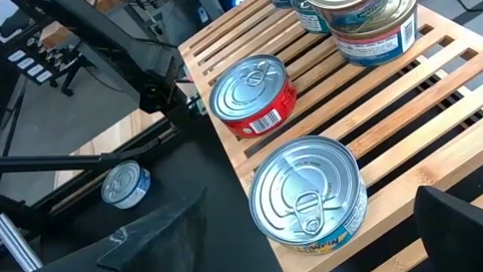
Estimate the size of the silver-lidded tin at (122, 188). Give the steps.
Real size ≈ 8.1 cm
Opposite edges: (112, 204), (139, 166)
Size in the image = √((139 - 112)² + (204 - 166)²) = 47 px
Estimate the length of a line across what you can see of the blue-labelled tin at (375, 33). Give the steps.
Real size ≈ 7.7 cm
Opposite edges: (344, 57), (416, 3)
Size in the image = √((416 - 344)² + (57 - 3)²) = 90 px
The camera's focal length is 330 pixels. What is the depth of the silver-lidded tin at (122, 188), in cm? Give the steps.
Distance = focal length · real size / size in the image = 330 · 8.1 / 47 = 56.9 cm
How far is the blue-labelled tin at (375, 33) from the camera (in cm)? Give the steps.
Distance = focal length · real size / size in the image = 330 · 7.7 / 90 = 28.2 cm
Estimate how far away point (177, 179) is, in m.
0.590
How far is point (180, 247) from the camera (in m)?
0.083
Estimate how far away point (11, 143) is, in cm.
284.4
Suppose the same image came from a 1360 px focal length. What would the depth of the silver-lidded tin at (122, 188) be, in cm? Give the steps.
Distance = focal length · real size / size in the image = 1360 · 8.1 / 47 = 234.4 cm
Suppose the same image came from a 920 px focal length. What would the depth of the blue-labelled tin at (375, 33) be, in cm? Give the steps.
Distance = focal length · real size / size in the image = 920 · 7.7 / 90 = 78.7 cm
